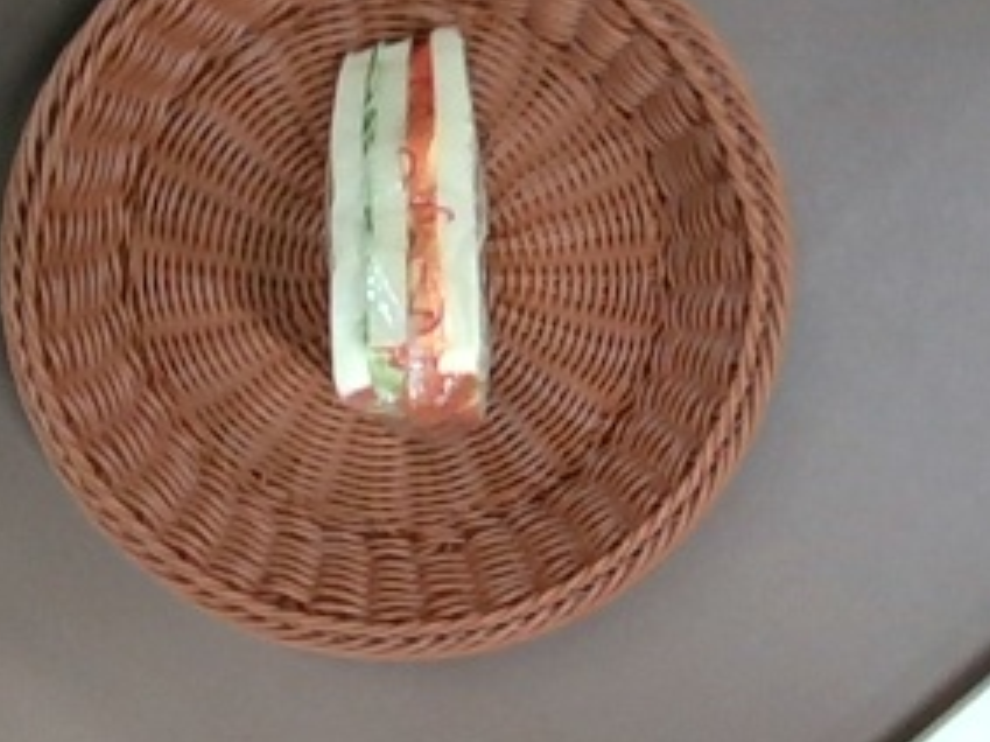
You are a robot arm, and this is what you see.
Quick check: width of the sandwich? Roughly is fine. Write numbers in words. fifty-three millimetres
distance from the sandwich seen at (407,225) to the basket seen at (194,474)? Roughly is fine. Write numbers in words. one hundred sixty-two millimetres
